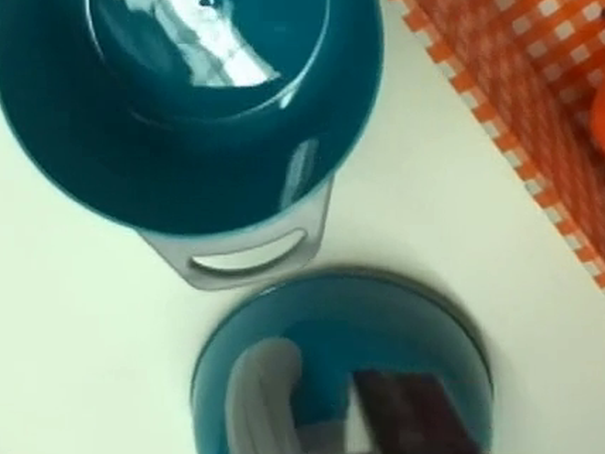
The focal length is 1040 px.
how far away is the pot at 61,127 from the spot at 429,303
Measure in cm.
15.9 centimetres
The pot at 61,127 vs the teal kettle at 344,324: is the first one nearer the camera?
yes
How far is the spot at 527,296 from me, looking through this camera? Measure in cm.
42.0 centimetres
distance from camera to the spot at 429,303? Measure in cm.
40.7 centimetres
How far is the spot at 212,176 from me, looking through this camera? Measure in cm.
35.7 centimetres
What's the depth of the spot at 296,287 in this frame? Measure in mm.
407 millimetres
